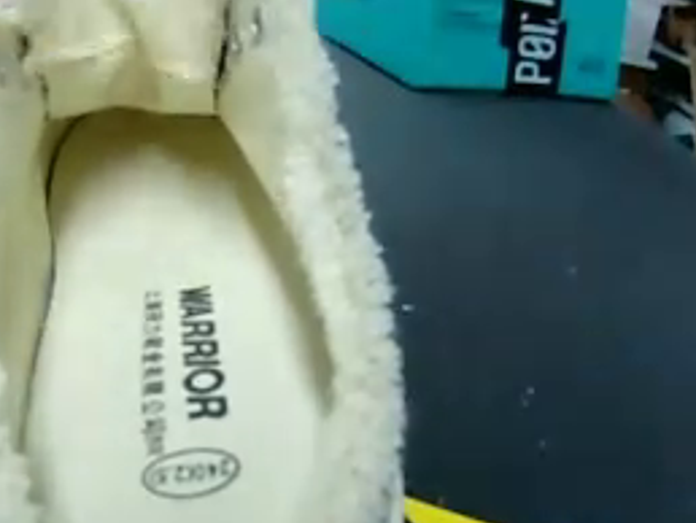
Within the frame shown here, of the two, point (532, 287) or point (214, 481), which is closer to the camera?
point (214, 481)

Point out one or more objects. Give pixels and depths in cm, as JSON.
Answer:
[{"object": "insole", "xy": [160, 386], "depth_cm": 10.2}]

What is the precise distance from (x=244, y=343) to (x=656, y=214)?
258 mm

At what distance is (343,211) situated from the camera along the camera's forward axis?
92 mm

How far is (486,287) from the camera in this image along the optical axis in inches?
7.73

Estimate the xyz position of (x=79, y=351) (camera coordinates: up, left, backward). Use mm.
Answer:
(-18, 53, -102)

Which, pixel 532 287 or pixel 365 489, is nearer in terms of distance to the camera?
pixel 365 489

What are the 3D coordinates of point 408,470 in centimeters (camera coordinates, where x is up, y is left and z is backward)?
(-4.8, -1.6, -12.6)

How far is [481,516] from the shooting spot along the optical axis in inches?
4.60

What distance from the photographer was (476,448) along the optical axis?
13.4cm

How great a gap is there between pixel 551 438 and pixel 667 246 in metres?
0.157

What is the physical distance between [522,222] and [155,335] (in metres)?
0.181

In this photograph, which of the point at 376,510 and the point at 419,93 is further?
the point at 419,93

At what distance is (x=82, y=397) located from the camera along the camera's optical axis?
0.096 metres

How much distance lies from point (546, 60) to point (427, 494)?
0.414m

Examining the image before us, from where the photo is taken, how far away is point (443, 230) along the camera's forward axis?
0.228 meters

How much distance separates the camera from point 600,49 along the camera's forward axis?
45.0 cm

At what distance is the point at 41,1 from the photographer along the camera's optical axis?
0.372ft
